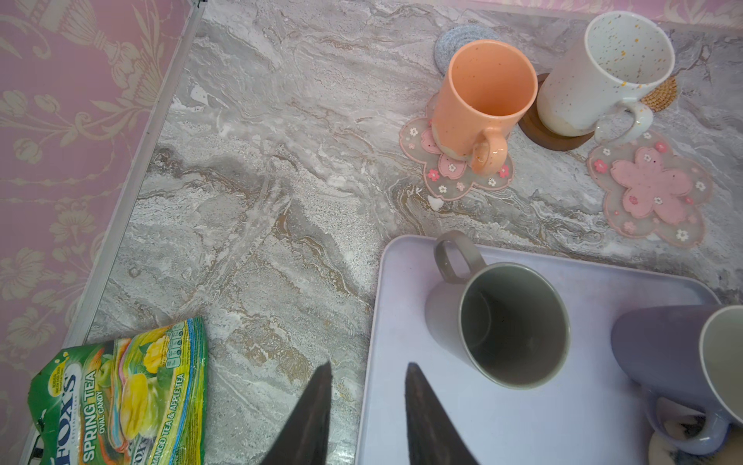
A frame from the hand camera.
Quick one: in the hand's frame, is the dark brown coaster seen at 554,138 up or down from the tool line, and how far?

Up by 3.2cm.

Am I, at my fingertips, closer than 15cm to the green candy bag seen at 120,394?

No.

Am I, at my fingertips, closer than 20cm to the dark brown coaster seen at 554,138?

No.

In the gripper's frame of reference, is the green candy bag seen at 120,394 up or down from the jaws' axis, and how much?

Down by 16.0cm.

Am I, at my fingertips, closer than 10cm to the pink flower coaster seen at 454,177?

No.

